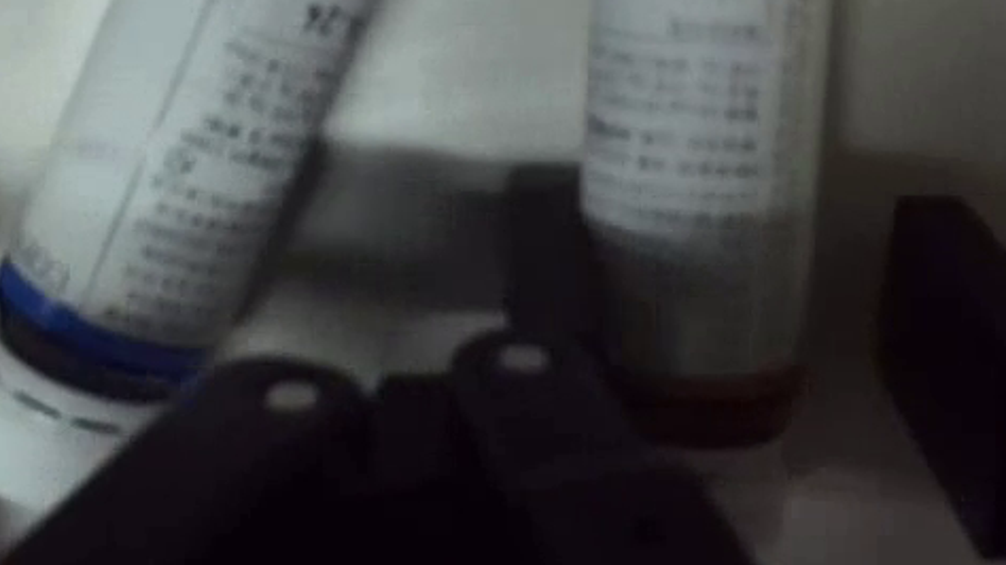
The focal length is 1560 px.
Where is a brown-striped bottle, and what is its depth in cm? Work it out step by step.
Pixel: (714, 58)
Opposite edges: (584, 101), (826, 118)
Apparent size = √((826 − 584)² + (118 − 101)²) = 243 px
True size ≈ 2.4 cm
Distance = focal length × true size ÷ apparent size = 1560 × 2.4 ÷ 243 = 15.4 cm
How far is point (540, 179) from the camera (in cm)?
17.0
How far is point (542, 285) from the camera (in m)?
0.143
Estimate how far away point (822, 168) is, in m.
0.170
